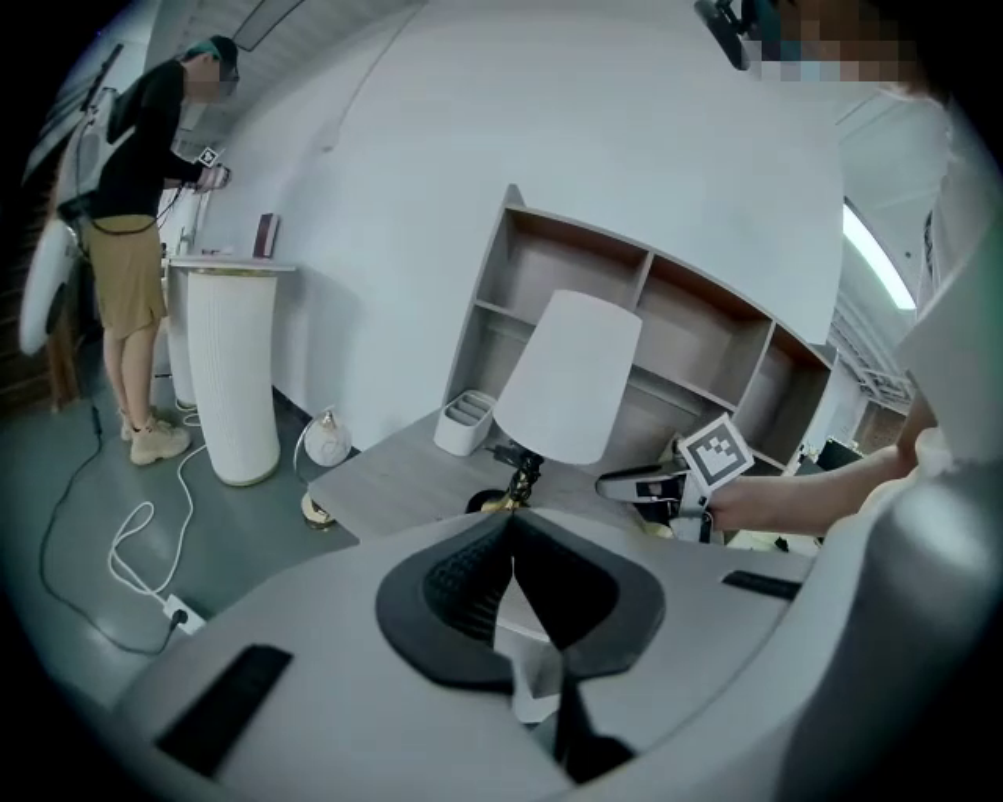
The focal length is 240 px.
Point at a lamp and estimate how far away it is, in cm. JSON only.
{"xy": [558, 404], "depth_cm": 24.4}
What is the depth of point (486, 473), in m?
0.518
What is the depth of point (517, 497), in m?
0.359
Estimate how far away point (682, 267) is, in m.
0.360
